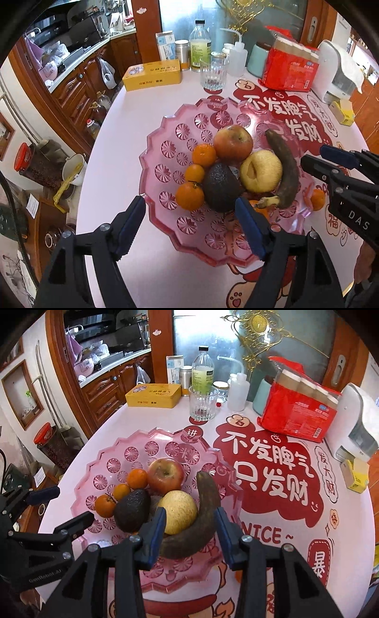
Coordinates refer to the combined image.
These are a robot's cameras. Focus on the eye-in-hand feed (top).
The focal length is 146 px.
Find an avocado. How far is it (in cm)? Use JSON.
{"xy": [221, 187], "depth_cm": 18.9}
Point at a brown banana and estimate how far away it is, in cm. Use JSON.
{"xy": [284, 165], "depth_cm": 19.4}
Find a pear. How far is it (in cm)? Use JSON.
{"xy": [260, 170], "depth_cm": 18.6}
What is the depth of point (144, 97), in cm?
37.9
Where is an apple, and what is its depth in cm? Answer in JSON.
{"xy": [233, 143], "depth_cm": 21.9}
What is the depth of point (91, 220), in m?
0.217
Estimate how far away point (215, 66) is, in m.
0.325
